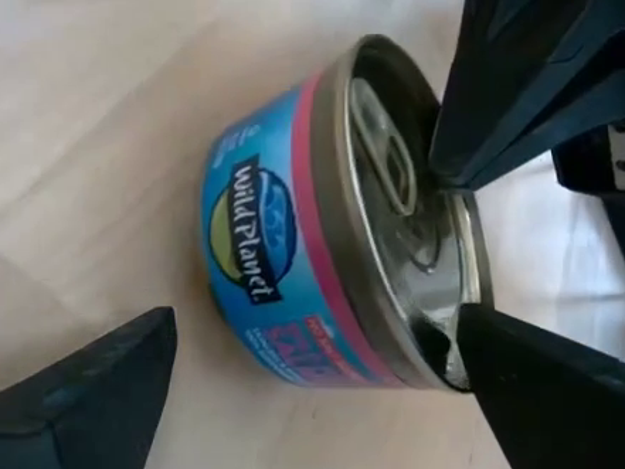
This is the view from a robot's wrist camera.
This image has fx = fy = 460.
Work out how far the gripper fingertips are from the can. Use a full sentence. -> The can sits 1.0 in from the gripper's fingertips.
